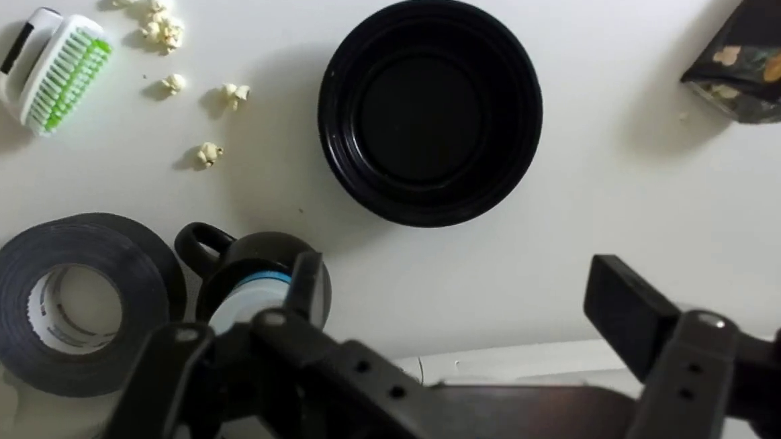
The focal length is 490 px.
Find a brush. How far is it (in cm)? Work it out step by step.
Position in the image: (65, 71)
Opposite edges: (15, 116), (84, 16)
Apparent size = √((84 - 15)² + (116 - 16)²) = 121 px
Physical size ≈ 10.1 cm
Depth = focal length × physical size / apparent size = 490 × 10.1 / 121 = 40.9 cm
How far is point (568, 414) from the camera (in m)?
0.088
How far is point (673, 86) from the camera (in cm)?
45.4
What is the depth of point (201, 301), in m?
0.358
